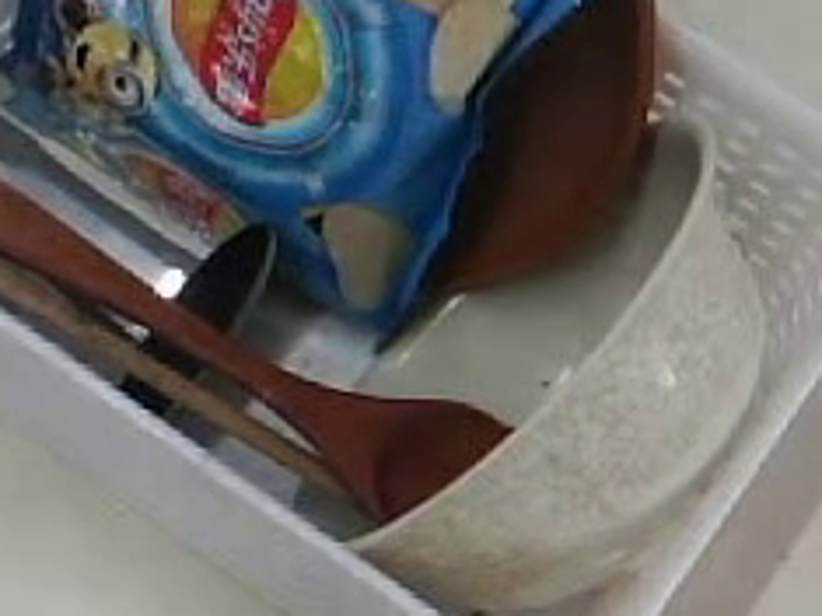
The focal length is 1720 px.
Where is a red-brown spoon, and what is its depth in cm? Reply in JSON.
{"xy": [393, 449], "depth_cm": 37.8}
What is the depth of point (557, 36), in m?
0.380
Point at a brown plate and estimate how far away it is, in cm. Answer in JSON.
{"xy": [564, 124], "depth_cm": 39.2}
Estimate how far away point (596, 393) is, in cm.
32.9
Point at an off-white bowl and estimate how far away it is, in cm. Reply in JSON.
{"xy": [617, 362], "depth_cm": 32.9}
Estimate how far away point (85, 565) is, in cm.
42.8
